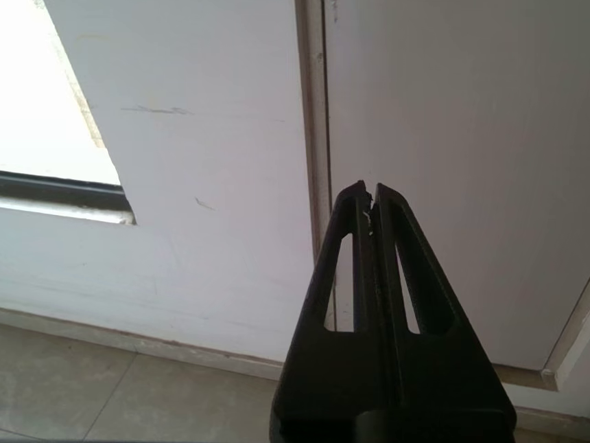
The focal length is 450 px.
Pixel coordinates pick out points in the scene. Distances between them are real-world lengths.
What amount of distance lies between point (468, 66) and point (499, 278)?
17.04 inches

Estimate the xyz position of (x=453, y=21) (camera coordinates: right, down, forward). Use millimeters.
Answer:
(214, -271, 585)

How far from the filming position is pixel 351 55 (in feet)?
2.152

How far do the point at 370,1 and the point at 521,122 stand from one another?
283 mm

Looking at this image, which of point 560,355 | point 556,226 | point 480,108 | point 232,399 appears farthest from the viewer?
point 232,399

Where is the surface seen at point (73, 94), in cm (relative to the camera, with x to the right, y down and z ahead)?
(-42.9, -24.7, 89.4)

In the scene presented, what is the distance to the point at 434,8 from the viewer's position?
1.907 feet

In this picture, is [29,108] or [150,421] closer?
[29,108]

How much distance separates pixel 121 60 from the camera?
73.4 cm

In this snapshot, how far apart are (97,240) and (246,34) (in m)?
0.650

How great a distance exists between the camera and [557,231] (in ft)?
2.437

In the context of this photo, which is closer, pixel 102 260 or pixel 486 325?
pixel 486 325

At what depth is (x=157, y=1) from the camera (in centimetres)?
65.4

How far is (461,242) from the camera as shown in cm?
81.7

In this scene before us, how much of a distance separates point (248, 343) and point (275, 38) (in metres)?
0.802

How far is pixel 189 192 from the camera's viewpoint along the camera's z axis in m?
0.888

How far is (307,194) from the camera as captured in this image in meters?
0.811

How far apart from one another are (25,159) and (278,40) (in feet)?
2.400

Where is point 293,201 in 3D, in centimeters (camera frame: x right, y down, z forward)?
(-0.3, -3.8, 83.1)

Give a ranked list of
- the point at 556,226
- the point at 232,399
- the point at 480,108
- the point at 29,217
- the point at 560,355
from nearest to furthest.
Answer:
the point at 480,108, the point at 556,226, the point at 560,355, the point at 29,217, the point at 232,399

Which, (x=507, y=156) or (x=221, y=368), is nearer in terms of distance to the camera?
(x=507, y=156)

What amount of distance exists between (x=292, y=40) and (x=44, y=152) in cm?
68.1

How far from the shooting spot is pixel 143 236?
3.318ft
